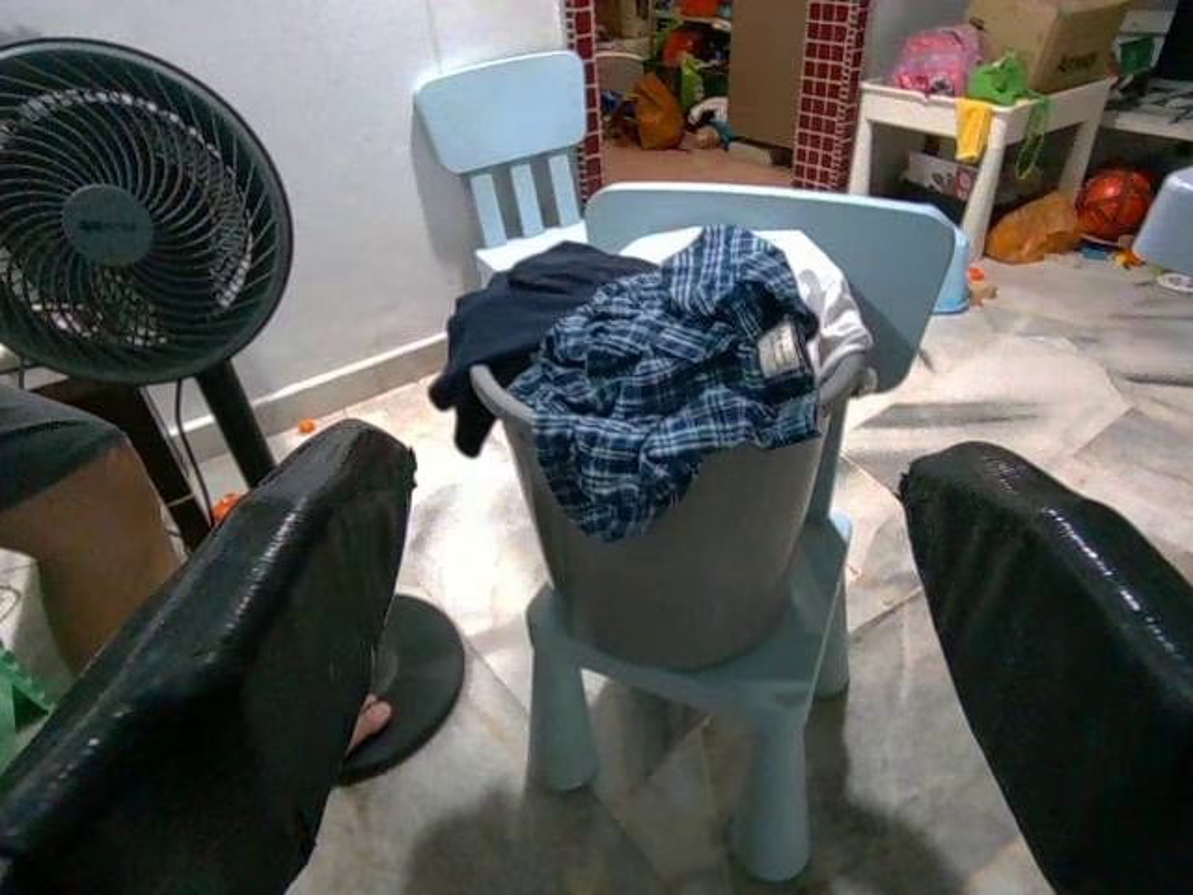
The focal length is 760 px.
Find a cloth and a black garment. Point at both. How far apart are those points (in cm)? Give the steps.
Cloth: pixel (681, 364), depth ≈ 52.7 cm
Black garment: pixel (498, 325), depth ≈ 63.5 cm
Gap across the image ≈ 14.8 cm
Depth gap = 63.5 - 52.7 = 10.8 cm
Distance = √(gap across the image² + depth gap²) = √(14.8² + 10.8²) = 18.3 cm
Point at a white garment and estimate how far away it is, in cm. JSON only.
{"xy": [822, 284], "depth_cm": 64.6}
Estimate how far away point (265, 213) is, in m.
0.62
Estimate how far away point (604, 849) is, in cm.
87.4
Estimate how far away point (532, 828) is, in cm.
90.0
